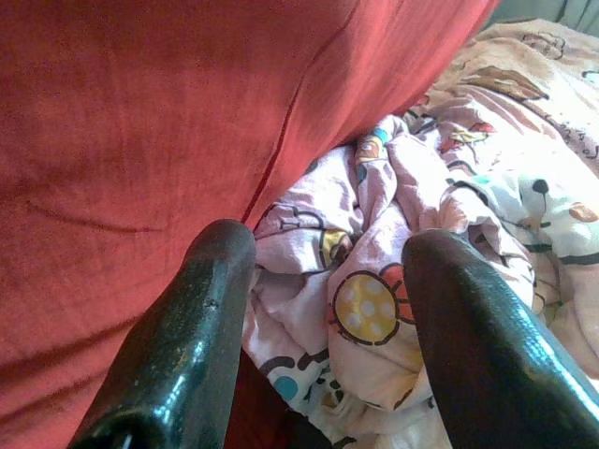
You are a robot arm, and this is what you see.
far object the point at (159, 250) vs the point at (328, 98)	the point at (328, 98)
the point at (351, 331) range from camera	13.8 in
the point at (592, 139) z-depth	27.3 in
the point at (38, 286) camera range	4.8 in
the point at (494, 162) camera depth	24.8 in
